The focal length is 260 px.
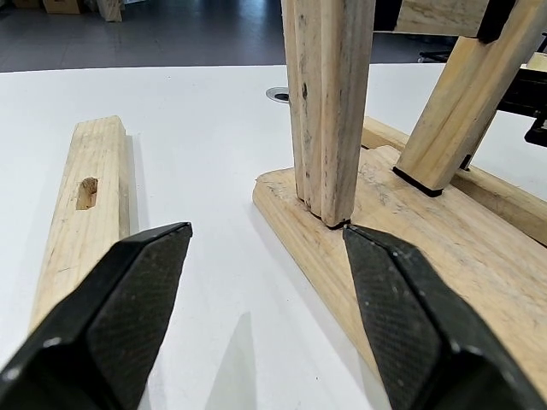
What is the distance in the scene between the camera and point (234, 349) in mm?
130

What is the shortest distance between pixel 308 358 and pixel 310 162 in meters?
0.104

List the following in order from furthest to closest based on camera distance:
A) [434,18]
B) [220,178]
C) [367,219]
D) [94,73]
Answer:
[94,73] → [220,178] → [367,219] → [434,18]

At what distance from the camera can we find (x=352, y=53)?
0.106 meters

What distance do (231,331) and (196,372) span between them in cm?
2.4

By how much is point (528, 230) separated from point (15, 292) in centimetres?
33.5

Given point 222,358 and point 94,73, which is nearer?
point 222,358

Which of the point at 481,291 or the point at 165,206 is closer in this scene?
the point at 481,291

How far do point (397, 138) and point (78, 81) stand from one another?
0.398 metres

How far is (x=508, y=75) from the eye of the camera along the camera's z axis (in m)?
0.145

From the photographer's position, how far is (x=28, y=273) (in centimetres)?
14.8

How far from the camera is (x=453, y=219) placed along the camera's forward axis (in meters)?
0.175

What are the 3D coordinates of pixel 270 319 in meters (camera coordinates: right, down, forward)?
(-0.002, 0.056, 0.143)

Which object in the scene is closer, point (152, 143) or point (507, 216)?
point (507, 216)

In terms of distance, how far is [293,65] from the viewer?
12.7 centimetres

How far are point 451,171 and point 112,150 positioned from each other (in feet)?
0.826

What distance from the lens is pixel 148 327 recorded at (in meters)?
0.069

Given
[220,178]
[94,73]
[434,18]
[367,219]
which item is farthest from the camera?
[94,73]

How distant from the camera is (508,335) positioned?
0.116 metres

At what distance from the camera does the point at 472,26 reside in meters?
0.133

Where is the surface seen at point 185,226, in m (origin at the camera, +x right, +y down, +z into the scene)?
(-0.033, 0.003, 0.095)

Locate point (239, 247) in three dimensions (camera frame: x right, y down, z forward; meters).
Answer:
(-0.024, 0.020, 0.176)

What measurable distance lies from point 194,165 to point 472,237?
218 millimetres
